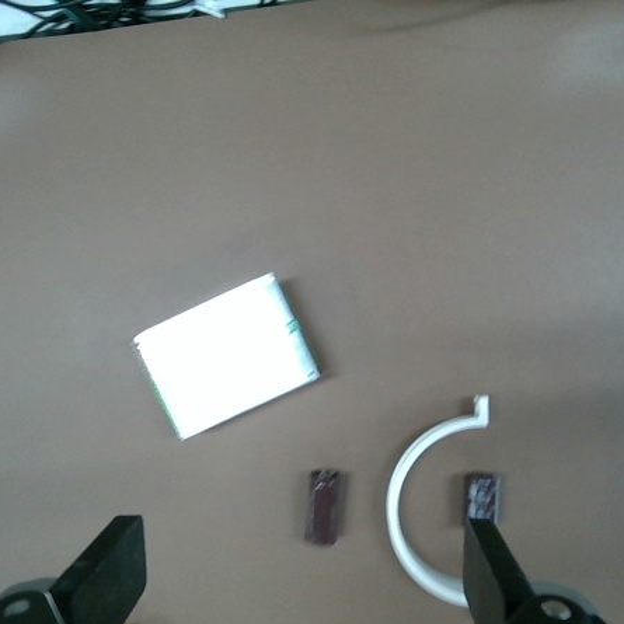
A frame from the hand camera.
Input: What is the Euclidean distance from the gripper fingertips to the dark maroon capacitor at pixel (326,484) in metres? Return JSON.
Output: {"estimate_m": 0.321}
